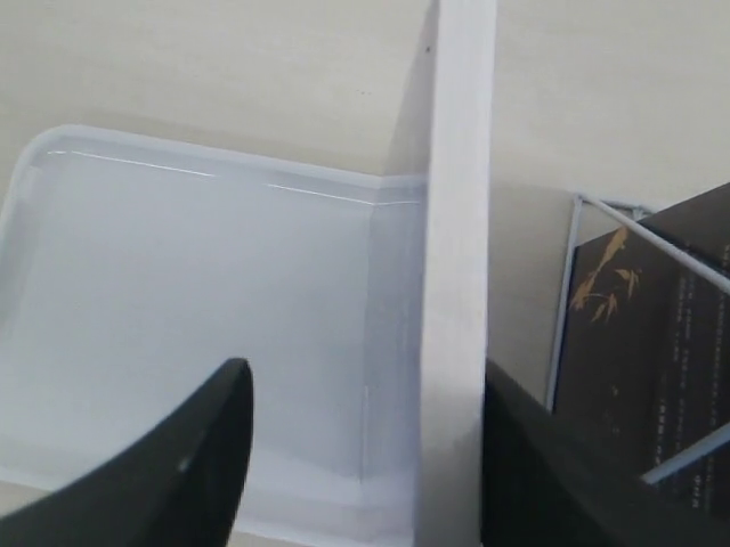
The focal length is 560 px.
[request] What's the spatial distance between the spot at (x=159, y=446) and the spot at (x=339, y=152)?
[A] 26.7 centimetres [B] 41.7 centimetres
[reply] [A] 26.7 centimetres
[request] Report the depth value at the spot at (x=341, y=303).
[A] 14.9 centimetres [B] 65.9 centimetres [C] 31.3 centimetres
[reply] [C] 31.3 centimetres
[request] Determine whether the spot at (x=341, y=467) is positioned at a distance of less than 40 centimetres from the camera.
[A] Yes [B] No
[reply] [A] Yes
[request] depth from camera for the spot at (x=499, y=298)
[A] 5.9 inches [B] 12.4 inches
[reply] [B] 12.4 inches
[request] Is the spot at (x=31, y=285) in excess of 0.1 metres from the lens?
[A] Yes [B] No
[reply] [A] Yes
